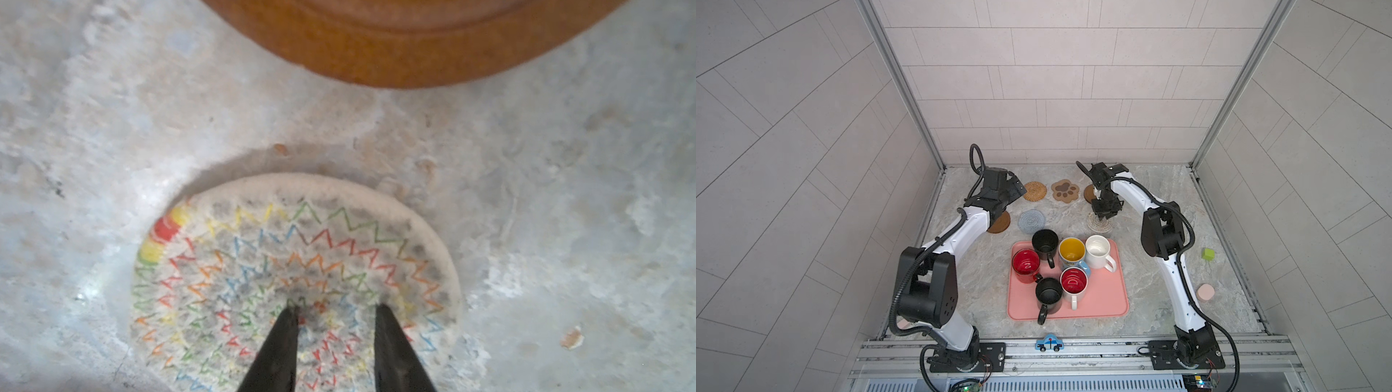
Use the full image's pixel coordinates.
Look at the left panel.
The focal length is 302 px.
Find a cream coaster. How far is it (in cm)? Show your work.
Location: (296, 264)
Edge pixels: (133, 287), (459, 287)
Size in the image = 459 - 133 = 326 px
True size ≈ 9.5 cm
Distance = focal length * true size / size in the image = 302 * 9.5 / 326 = 8.8 cm
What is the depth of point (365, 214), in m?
0.079
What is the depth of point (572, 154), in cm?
7.9
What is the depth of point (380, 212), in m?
0.079
